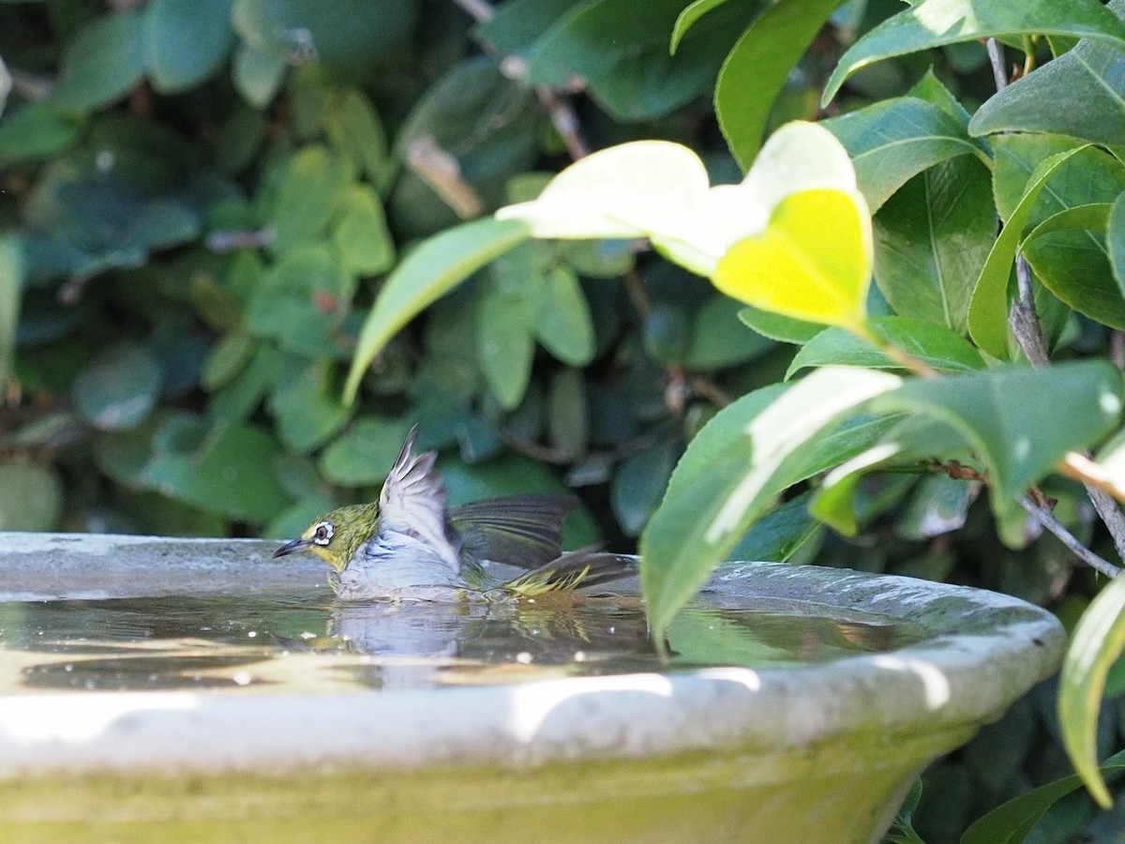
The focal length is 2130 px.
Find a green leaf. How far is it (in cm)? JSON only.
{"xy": [742, 477], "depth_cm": 46.4}
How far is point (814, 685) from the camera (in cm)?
46.6
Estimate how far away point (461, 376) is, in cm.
99.5
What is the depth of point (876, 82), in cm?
86.9
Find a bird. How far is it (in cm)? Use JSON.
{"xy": [449, 542], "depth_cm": 74.8}
